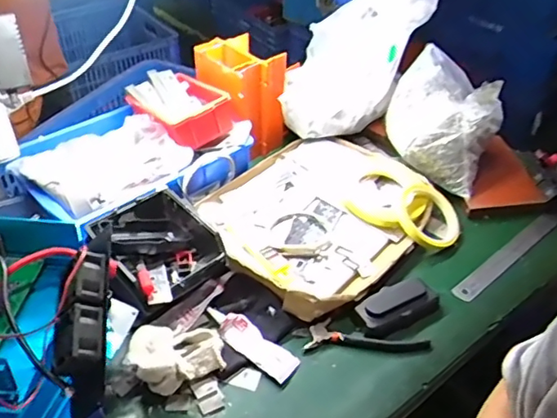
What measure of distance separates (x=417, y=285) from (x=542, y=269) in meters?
0.162

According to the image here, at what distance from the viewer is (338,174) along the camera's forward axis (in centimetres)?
82.5

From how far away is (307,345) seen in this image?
0.630 meters

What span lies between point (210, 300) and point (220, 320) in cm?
2.9

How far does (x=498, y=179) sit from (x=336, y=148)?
250 millimetres

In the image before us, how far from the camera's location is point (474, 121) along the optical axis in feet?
2.520

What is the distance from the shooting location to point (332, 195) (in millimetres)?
794

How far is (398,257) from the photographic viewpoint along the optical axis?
71.7 centimetres

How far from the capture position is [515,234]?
765 millimetres

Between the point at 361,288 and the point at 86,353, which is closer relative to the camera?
the point at 86,353

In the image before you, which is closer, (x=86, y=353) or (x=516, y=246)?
(x=86, y=353)

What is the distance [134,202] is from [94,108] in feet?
2.513

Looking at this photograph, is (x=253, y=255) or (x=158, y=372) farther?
(x=253, y=255)

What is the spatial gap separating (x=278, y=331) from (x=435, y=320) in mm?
181

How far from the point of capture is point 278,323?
2.109 feet

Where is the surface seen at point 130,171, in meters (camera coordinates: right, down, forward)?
(-0.195, -0.050, 0.738)

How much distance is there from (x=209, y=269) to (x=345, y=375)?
19.5cm

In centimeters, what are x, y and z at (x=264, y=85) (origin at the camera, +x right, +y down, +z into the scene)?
(-2.1, -18.6, 84.3)

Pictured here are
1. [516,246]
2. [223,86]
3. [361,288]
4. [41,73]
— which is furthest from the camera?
[41,73]

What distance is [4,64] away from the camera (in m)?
0.633

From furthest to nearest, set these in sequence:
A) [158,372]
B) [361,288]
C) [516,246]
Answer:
[516,246] > [361,288] > [158,372]

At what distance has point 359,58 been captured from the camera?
0.853m

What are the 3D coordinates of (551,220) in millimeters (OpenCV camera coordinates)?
(372, 15, 764)
